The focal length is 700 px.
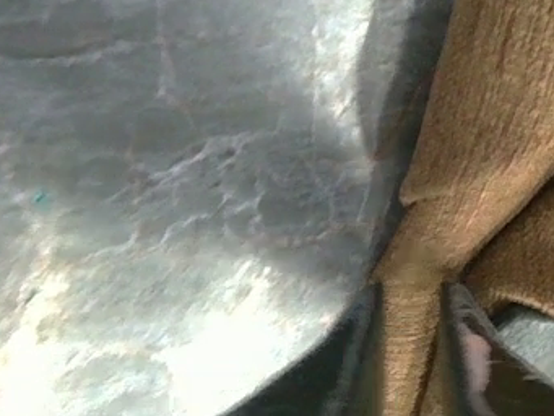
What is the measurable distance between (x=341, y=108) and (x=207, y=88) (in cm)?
2.3

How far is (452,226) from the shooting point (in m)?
0.13

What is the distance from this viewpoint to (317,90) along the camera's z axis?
0.369 ft

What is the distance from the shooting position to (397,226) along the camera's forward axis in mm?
142

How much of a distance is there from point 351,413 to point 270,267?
0.182ft

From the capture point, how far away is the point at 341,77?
0.11 meters

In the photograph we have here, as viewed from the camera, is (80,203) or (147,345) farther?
(147,345)

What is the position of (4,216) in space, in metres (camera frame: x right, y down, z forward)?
(-0.037, 0.001, 0.108)

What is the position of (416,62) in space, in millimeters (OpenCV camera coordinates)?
(23, -24, 116)

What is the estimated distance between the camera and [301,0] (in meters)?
0.10

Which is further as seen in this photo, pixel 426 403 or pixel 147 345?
pixel 426 403

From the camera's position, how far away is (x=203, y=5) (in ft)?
0.32

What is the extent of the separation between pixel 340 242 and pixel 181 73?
5.1 cm

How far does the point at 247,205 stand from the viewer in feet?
0.40

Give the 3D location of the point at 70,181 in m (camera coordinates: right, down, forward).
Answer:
(-0.029, -0.004, 0.108)

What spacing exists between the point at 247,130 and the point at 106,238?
1.09 inches

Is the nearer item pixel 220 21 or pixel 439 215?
pixel 220 21

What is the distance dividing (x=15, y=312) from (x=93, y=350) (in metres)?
0.02

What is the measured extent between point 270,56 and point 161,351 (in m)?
0.06

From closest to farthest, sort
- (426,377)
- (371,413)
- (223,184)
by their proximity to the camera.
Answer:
(371,413) < (223,184) < (426,377)

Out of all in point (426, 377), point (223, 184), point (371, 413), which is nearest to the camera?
point (371, 413)

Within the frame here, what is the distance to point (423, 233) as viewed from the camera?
13.0cm

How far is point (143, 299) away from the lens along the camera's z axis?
12.9 cm
